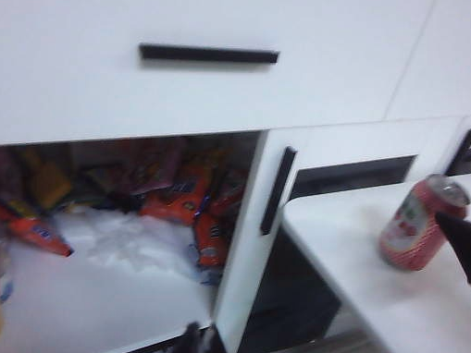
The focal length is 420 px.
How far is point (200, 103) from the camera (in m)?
0.450
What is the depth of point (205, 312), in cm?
75.7
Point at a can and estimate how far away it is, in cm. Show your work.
Pixel: (411, 238)
Edges: (390, 262), (454, 182)
Apparent size = √((454 − 390)² + (262 − 182)²) = 102 px
Actual size ≈ 12.4 cm
Distance = focal length × actual size ÷ apparent size = 420 × 12.4 ÷ 102 = 51.1 cm
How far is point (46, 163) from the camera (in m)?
0.913
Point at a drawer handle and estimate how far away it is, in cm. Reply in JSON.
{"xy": [150, 51], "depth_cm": 38.0}
